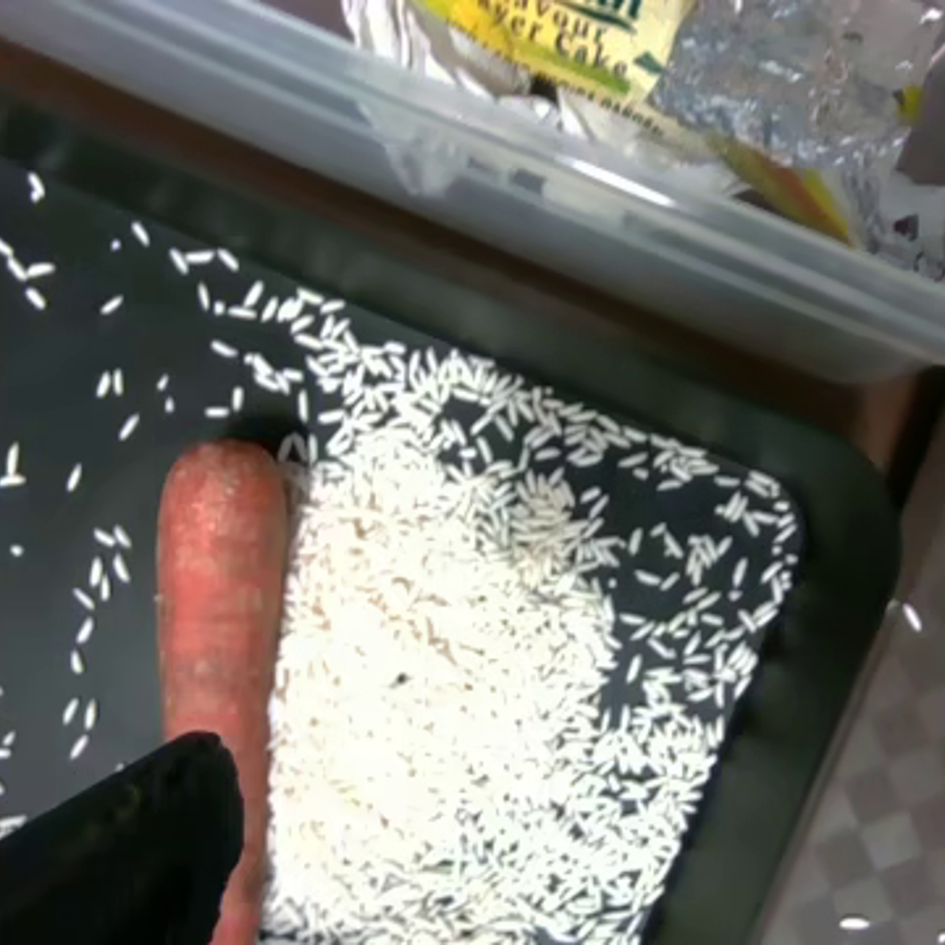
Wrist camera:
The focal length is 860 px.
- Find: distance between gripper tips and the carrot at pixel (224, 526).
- 12 centimetres.
